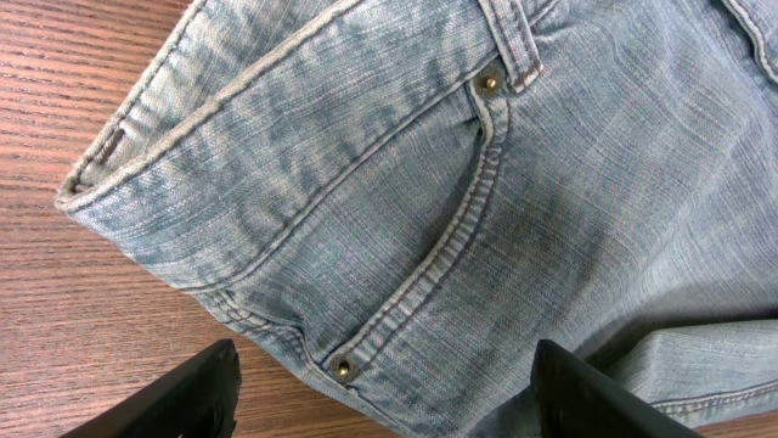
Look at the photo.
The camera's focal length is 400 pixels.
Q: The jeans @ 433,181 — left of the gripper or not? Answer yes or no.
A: no
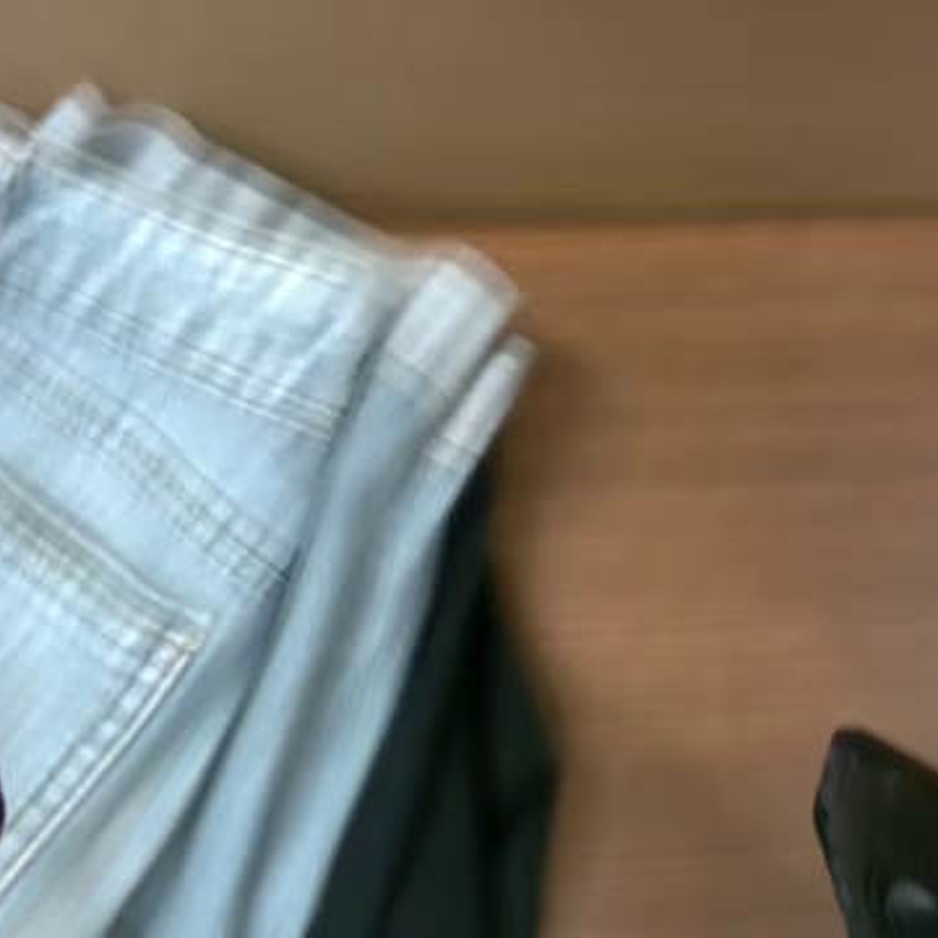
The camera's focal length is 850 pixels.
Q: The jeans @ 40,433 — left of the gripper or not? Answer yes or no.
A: yes
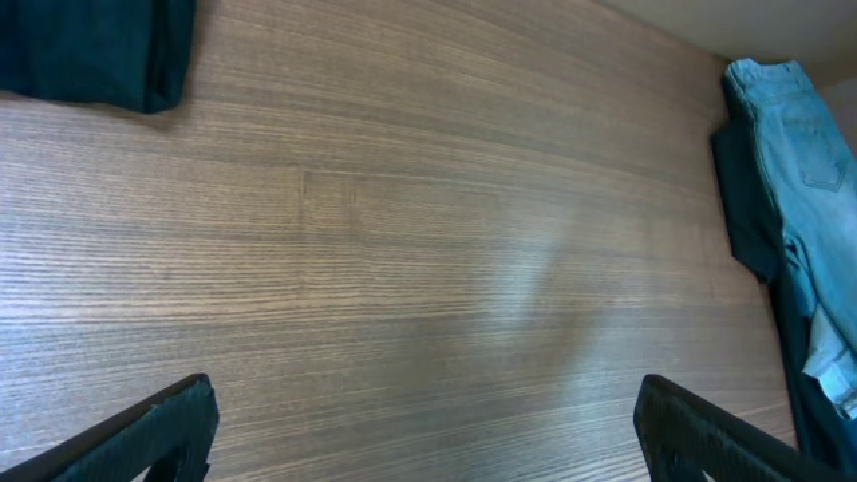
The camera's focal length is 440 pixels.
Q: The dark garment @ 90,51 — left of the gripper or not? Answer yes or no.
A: yes
